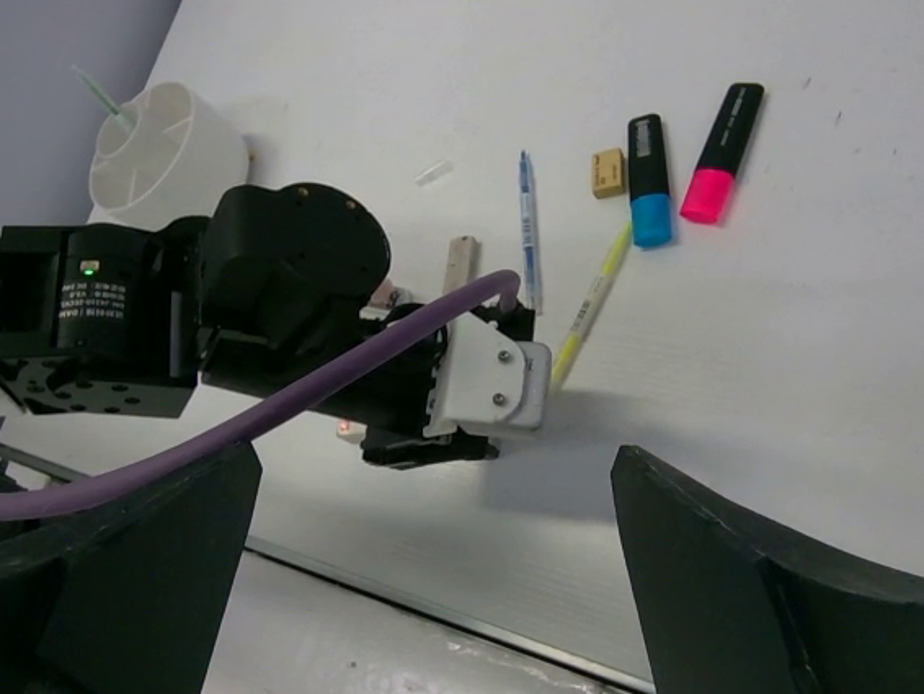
Width of the pink highlighter near (712, 182) greater than 0.05 m?
Answer: No.
To grasp the blue highlighter near (647, 157), what opening width is needed in meters?
Answer: Approx. 0.026 m.
